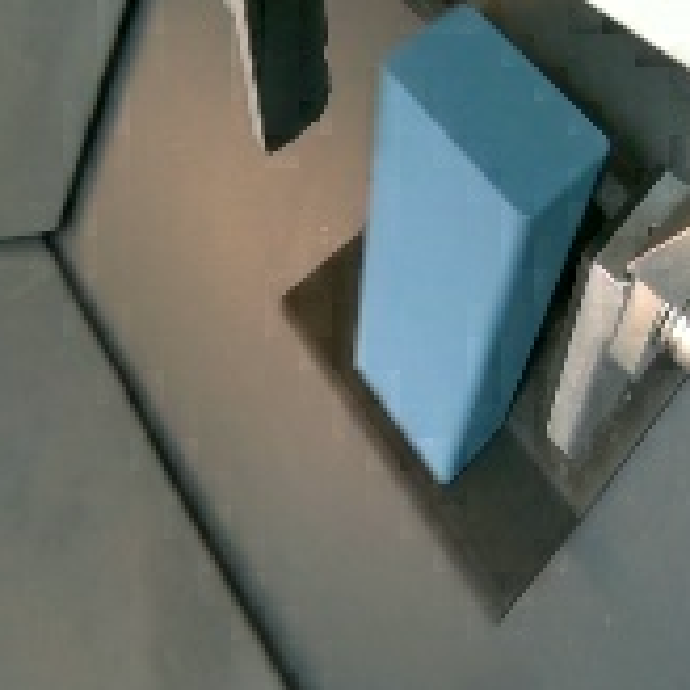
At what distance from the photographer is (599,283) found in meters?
0.102

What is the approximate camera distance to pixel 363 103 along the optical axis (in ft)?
0.891

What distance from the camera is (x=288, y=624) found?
1.035 feet

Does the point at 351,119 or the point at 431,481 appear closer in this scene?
the point at 431,481

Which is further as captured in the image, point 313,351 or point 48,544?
point 48,544

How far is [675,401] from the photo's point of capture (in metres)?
0.206

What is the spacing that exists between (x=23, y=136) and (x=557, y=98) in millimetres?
322

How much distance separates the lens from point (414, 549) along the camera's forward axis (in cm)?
27.0

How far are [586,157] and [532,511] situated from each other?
0.344 ft

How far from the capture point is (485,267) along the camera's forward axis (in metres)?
0.157

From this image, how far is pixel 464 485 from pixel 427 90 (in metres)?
0.110

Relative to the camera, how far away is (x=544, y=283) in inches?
6.79

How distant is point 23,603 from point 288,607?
0.132 meters

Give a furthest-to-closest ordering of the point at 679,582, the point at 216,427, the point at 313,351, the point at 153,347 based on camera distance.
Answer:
the point at 153,347 > the point at 216,427 > the point at 313,351 > the point at 679,582

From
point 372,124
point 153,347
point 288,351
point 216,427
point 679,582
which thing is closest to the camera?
point 679,582

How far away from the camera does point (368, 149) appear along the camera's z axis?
272mm

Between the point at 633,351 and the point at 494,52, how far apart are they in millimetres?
83

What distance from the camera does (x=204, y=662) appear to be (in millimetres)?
312

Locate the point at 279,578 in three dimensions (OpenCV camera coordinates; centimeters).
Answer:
(-3.1, 8.5, 31.7)

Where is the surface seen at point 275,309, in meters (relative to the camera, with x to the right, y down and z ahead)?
(-0.032, -0.012, 0.308)

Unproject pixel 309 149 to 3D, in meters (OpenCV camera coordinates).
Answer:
(-0.015, -0.064, 0.290)

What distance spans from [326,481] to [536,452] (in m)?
0.103

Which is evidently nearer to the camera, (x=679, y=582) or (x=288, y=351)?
(x=679, y=582)
